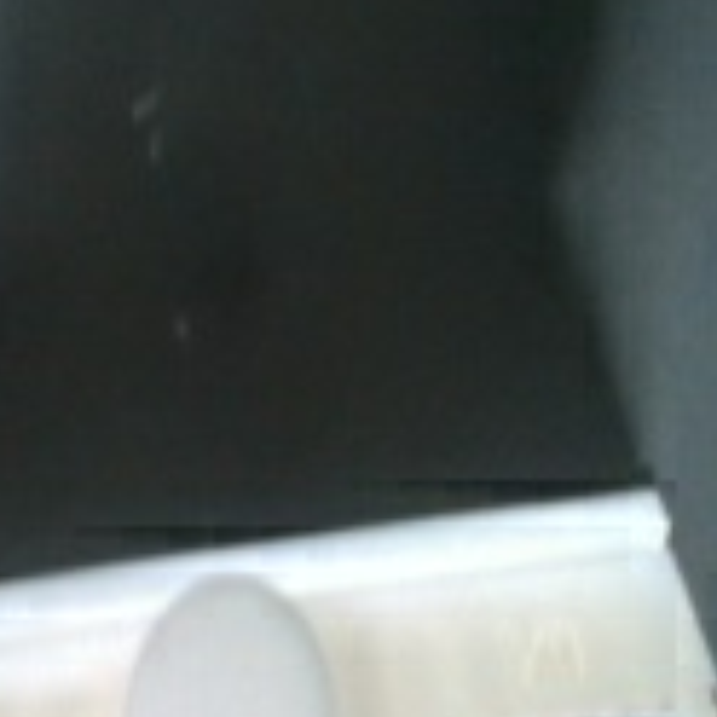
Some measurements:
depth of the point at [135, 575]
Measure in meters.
Estimated at 0.10 m.
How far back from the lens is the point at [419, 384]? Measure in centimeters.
About 11 cm.
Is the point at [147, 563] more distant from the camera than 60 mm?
yes
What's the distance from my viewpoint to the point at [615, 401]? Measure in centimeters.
Looks like 11 cm.
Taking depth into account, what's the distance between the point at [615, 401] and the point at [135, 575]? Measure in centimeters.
About 6 cm, straight-line.
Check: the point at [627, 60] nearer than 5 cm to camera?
no
